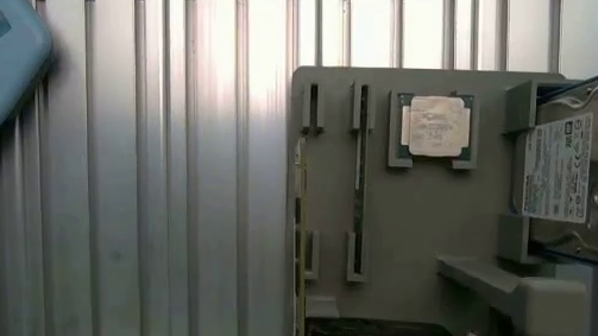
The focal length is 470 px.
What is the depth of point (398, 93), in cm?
34.1
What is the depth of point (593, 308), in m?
0.364
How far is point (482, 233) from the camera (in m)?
0.353
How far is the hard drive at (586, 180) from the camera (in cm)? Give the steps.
Real size ≈ 10.4 cm
Endpoints: (586, 82), (586, 261)
Size in pixels = 261 − 82 = 179 px
Distance from the camera = focal length × real size ÷ size in pixels = 470 × 10.4 ÷ 179 = 27.3 cm
